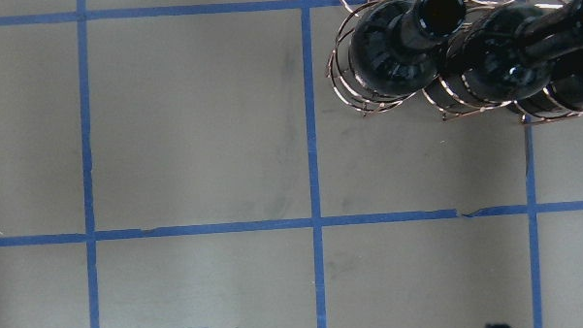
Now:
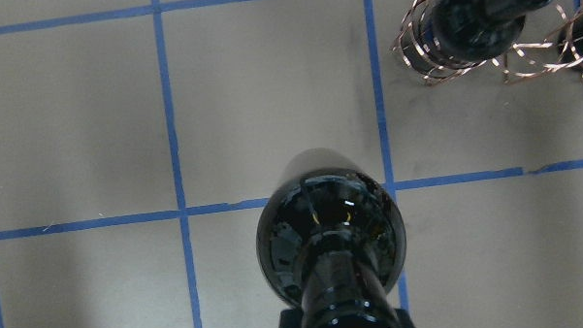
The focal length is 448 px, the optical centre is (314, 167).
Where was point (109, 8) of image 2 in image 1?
[30, 11]
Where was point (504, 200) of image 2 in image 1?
[436, 243]
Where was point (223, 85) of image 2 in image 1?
[146, 102]
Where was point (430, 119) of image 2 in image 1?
[363, 153]
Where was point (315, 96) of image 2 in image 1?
[244, 120]
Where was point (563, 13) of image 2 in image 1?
hidden
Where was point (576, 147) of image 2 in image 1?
[512, 192]
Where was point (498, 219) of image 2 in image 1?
[428, 263]
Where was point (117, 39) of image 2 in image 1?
[36, 45]
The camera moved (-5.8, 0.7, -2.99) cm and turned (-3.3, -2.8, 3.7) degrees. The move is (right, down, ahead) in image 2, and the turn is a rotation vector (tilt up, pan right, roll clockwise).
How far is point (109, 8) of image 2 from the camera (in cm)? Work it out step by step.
Same point in image 1: (30, 11)
Lens distortion: small
Corrected for the turn = (30, 11) rotated by (3.3, 2.8, -3.7) degrees = (44, 5)
Shift in x = 44 - 109 = -65 px
Pixels from centre = 44 - 314 = -270 px
Depth = (focal length * move right - pixels from centre * move ahead) / shift = (448 * (-5.8) - (-270) * (-2.99)) / (-65) = (-2598.4 - 807.3) / (-65) = -3405.7 / (-65) = 52.4 cm
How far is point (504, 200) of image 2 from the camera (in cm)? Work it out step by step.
Same point in image 1: (436, 243)
Lens distortion: small
Corrected for the turn = (436, 243) rotated by (3.3, 2.8, -3.7) degrees = (463, 209)
Shift in x = 463 - 504 = -41 px
Pixels from centre = 463 - 314 = 149 px
Depth = (focal length * move right - pixels from centre * move ahead) / shift = (448 * (-5.8) - 149 * (-2.99)) / (-41) = (-2598.4 - (-445.51)) / (-41) = -2152.89 / (-41) = 52.5 cm
